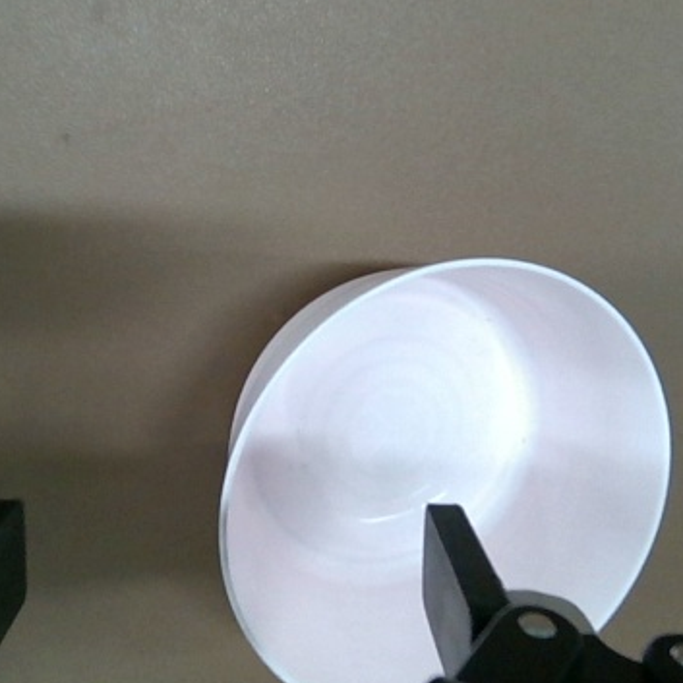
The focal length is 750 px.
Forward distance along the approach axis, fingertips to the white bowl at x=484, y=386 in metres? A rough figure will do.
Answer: 0.05 m
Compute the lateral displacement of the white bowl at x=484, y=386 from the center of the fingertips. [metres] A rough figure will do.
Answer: Right by 0.07 m
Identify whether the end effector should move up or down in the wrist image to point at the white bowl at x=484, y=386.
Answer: Up
